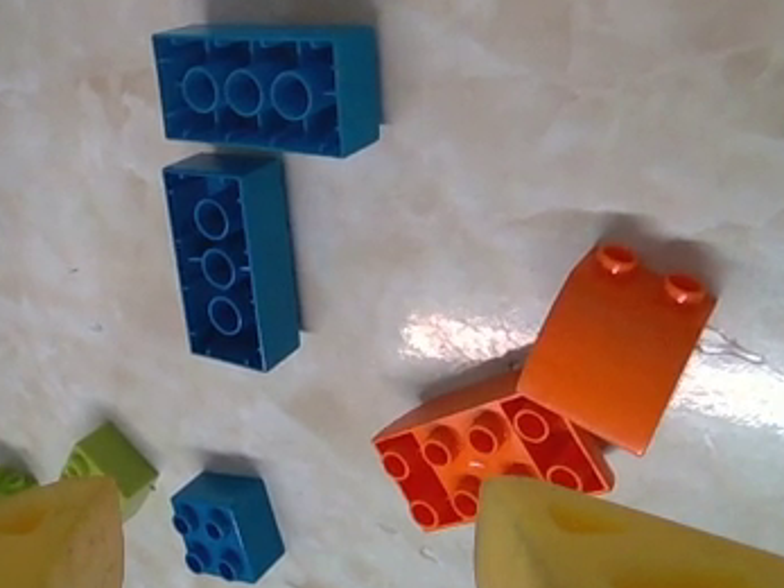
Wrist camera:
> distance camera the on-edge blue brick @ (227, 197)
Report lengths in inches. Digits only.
10.6
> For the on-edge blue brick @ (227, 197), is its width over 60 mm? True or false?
false
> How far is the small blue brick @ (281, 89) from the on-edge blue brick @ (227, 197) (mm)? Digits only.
44
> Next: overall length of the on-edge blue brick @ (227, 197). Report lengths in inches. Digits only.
2.6
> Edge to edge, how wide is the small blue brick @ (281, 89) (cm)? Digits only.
3.4
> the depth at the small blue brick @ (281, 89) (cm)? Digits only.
24.0
